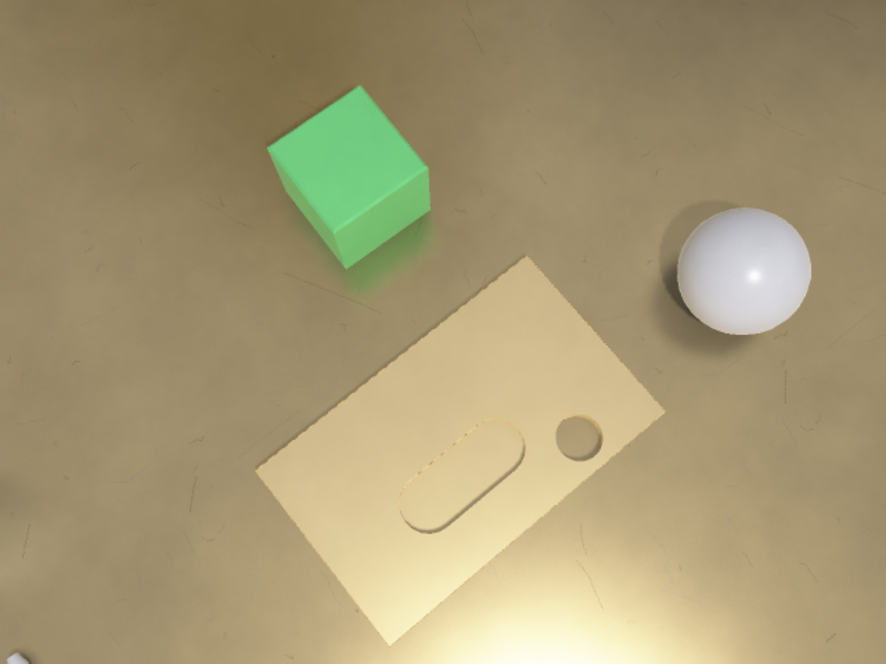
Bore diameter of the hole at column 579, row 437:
2.5 centimetres
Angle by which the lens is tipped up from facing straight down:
14°
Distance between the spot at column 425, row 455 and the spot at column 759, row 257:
19.6 centimetres
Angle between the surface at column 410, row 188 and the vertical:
1°
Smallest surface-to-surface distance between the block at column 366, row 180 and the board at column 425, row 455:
5.7 centimetres
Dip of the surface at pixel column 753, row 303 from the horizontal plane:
48°
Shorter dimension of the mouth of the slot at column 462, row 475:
3.1 centimetres
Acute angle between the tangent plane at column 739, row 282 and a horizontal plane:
35°
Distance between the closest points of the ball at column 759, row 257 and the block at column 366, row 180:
13.9 centimetres
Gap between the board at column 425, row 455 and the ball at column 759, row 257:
4.5 centimetres
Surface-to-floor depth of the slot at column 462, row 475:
0.6 centimetres
